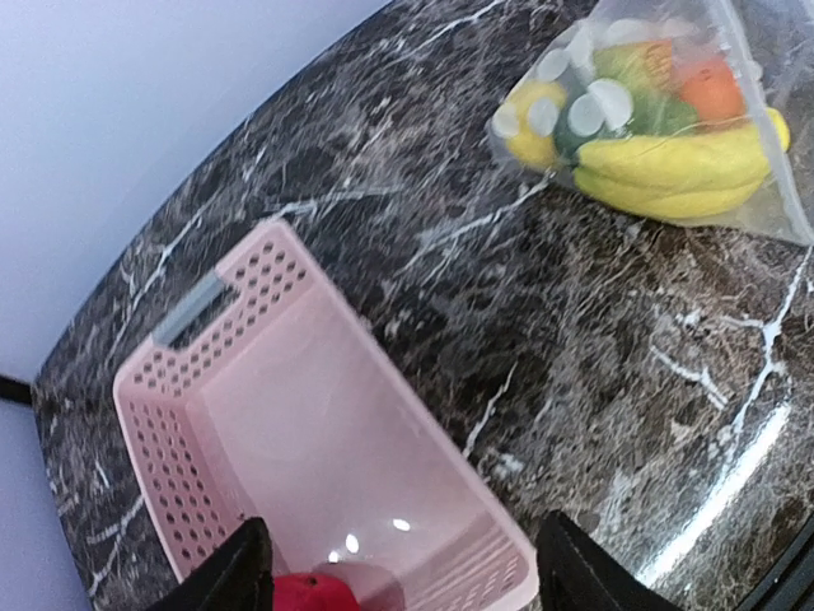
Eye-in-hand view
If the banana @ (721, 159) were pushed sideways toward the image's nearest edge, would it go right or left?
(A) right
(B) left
A
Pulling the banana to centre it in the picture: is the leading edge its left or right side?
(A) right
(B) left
B
